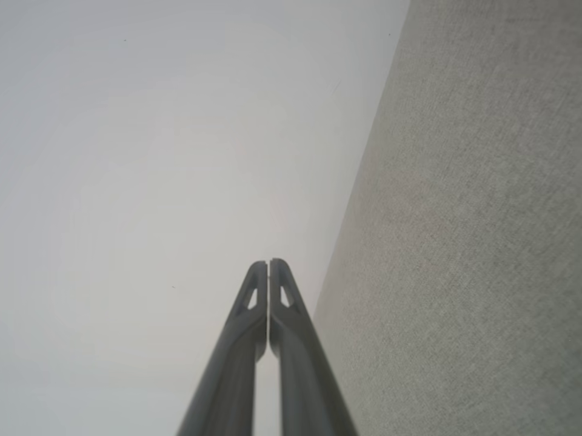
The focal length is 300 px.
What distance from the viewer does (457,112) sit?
21.6 centimetres

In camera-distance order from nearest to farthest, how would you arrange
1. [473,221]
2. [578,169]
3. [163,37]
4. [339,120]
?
[578,169] → [473,221] → [163,37] → [339,120]

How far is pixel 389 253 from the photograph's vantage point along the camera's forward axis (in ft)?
0.930

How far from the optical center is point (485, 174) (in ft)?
0.605

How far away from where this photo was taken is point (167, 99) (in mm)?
459

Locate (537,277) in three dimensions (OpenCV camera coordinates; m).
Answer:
(0.117, 0.028, 0.150)

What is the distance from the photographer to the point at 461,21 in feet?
0.726

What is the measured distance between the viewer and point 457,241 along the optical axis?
202 mm

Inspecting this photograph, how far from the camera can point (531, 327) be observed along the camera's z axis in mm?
150

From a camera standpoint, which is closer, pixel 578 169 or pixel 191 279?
pixel 578 169

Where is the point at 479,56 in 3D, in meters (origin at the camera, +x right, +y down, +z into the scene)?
(0.121, -0.105, 0.200)

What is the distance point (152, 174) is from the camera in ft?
1.664

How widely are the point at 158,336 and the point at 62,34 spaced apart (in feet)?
1.996

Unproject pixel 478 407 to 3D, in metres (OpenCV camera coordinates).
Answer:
(0.106, 0.108, 0.176)

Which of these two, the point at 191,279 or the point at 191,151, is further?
the point at 191,279

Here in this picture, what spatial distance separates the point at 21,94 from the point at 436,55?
1.821 ft

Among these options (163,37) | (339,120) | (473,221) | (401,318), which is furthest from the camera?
(339,120)

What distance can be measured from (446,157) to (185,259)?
512 mm

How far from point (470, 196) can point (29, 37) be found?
22.64 inches

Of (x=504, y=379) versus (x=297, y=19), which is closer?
(x=504, y=379)

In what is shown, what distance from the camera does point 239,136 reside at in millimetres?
504

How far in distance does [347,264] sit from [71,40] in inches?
19.87

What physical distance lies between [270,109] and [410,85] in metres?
0.259
